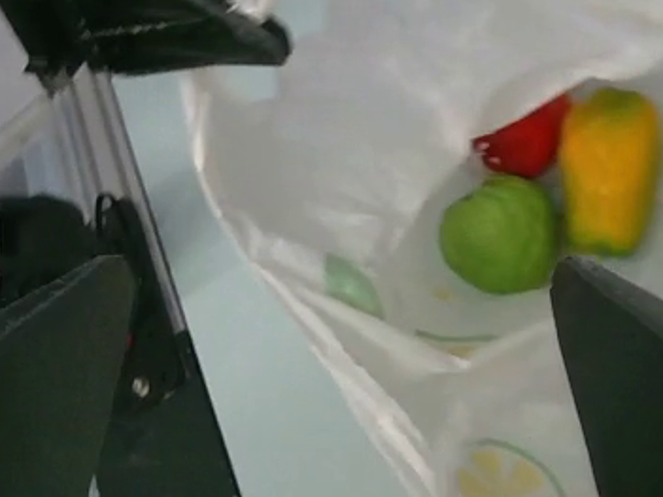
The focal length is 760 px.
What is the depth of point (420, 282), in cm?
48.5
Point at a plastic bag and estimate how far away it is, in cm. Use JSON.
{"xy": [471, 0], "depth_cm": 39.7}
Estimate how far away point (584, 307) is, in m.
0.131
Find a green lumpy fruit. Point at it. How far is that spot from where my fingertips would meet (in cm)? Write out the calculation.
Where the fingertips would meet: at (336, 260), depth ≈ 14.9 cm
Green lumpy fruit: at (499, 235), depth ≈ 47.4 cm
Forward = object depth - fingertip depth = 47.4 - 14.9 = 32.5 cm
Right of the fingertips ≈ 10.0 cm
Down from the fingertips ≈ 2.1 cm
Straight-line distance = √(forward² + right² + down²) = √(32.5² + 10.0² + 2.1²) = 34.1 cm
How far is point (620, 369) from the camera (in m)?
0.114
